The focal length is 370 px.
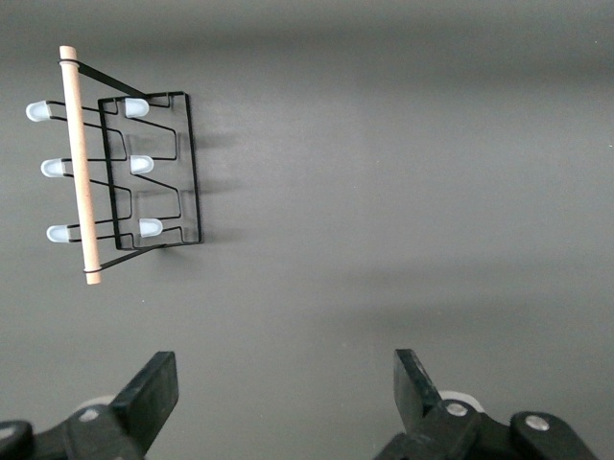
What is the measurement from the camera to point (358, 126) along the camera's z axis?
1.811 ft

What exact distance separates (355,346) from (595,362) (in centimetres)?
38.3

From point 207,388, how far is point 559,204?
2.047 ft

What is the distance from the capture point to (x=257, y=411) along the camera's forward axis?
0.607m

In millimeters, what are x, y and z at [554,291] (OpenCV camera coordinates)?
(382, 90, 575)

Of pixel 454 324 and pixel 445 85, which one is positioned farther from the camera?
pixel 454 324

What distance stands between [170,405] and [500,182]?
55.7 cm

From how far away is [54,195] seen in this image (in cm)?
57.5

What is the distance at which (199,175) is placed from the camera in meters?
0.566

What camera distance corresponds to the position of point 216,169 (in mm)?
564

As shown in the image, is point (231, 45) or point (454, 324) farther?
point (454, 324)

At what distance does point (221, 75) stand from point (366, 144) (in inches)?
9.41

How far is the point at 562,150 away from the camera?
1.807 feet

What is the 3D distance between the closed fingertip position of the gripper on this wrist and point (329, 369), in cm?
46.1

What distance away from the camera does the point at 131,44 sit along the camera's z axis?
0.545 meters

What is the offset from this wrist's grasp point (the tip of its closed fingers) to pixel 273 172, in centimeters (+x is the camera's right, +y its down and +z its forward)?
(-4.4, -15.6, 39.8)

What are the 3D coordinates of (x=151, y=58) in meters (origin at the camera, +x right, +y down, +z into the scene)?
(-0.235, -0.260, 0.547)

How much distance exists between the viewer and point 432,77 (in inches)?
21.34

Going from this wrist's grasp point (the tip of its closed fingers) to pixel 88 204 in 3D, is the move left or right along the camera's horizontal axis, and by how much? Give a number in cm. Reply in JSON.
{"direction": "left", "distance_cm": 23.1}

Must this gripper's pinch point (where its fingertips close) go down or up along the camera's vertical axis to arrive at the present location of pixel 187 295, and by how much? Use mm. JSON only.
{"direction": "down", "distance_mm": 35}

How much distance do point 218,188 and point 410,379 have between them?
49.0 centimetres

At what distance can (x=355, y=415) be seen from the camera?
0.605 m

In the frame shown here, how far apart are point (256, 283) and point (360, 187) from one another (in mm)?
218

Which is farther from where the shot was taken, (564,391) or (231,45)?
(564,391)

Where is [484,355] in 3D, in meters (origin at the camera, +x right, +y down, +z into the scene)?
(0.277, 0.193, 0.589)
